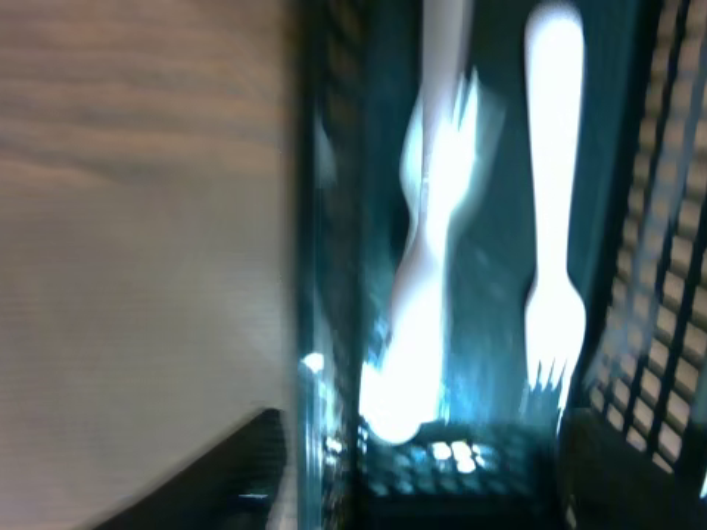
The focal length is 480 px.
Along the gripper's pointing direction, how far is the fingertip plane from the white plastic fork located at <554, 43> (cm)? Tell me briefly. -> Close to 12 cm.
Would the tool's pointing direction hit within 5 cm of the white plastic fork located at <554, 43>? -> no
